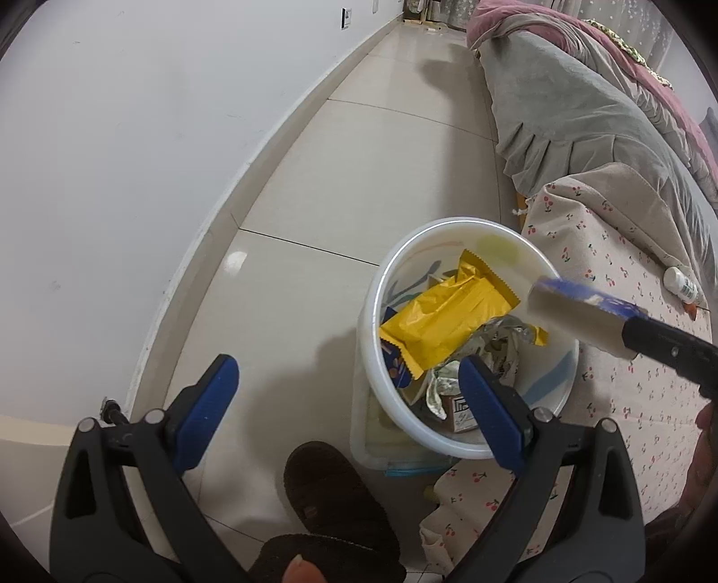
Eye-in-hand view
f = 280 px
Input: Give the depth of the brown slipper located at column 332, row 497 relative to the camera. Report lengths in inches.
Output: Along the camera's viewing axis, the brown slipper located at column 332, row 497 is 11.7 in out.
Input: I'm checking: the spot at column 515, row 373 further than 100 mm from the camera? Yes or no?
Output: yes
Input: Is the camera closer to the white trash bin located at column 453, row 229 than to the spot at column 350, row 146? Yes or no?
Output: yes
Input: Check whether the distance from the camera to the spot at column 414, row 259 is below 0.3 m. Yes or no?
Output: yes
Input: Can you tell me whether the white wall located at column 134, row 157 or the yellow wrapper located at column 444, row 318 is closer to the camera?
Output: Out of the white wall located at column 134, row 157 and the yellow wrapper located at column 444, row 318, closest to the camera is the yellow wrapper.
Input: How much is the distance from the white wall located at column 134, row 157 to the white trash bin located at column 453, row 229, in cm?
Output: The distance separating the white wall located at column 134, row 157 and the white trash bin located at column 453, row 229 is roughly 38.8 cm.
